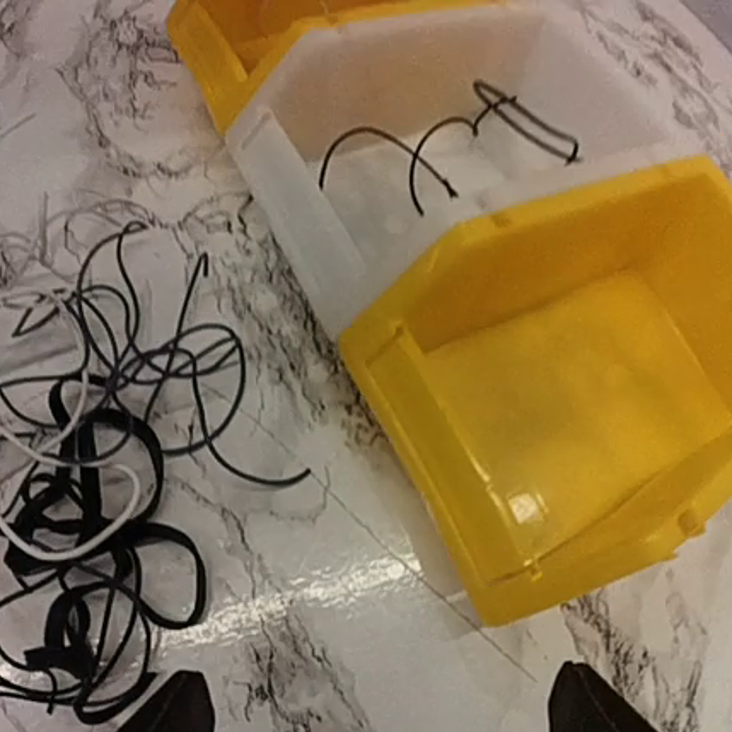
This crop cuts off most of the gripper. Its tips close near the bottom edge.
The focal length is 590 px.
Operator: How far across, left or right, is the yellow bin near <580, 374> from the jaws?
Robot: right 92 millimeters
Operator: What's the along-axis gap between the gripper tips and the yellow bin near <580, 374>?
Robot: approx. 175 millimeters
